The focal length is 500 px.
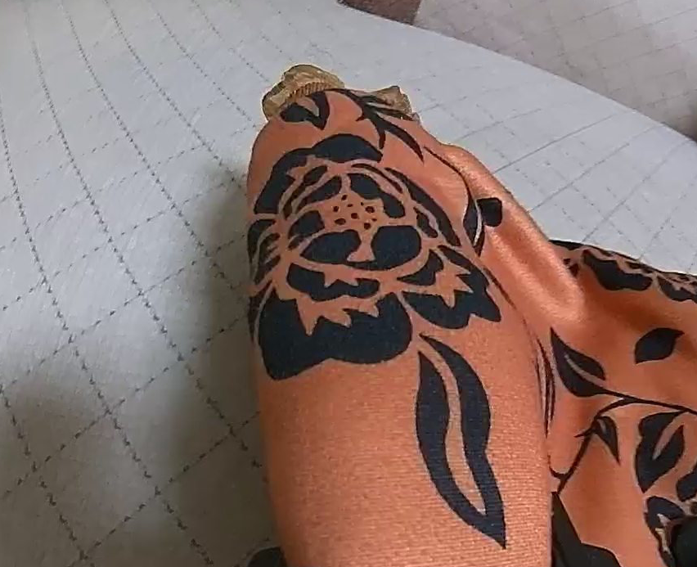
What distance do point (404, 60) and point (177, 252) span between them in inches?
11.24

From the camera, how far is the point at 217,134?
0.281 metres

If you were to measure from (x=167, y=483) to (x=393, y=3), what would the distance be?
0.520 metres

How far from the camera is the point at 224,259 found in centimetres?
22.4

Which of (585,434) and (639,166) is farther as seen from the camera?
(639,166)

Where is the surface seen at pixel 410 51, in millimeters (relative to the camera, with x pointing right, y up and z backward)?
(49, 216, -430)

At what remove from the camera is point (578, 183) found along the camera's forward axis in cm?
34.5

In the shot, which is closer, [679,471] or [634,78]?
[679,471]

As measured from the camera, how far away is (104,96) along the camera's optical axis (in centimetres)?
29.0

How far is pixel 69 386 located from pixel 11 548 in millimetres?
65

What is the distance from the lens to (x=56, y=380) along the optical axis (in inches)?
6.76

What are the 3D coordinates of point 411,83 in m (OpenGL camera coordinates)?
(0.045, 0.160, -0.379)

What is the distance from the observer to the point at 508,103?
40.5 centimetres

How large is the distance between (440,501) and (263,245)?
0.081 metres

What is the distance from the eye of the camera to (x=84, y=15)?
1.190 ft

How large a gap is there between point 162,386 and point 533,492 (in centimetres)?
14.0

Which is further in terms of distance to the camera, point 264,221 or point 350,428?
point 264,221

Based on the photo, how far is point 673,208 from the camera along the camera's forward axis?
371 millimetres

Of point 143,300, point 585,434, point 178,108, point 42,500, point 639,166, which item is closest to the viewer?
point 42,500

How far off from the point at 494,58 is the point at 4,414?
0.516 metres

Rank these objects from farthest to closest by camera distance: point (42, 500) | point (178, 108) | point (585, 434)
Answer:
point (178, 108), point (585, 434), point (42, 500)

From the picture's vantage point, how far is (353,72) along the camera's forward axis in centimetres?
36.9

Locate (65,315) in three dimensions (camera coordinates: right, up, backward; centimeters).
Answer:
(-12.1, -0.8, -19.0)
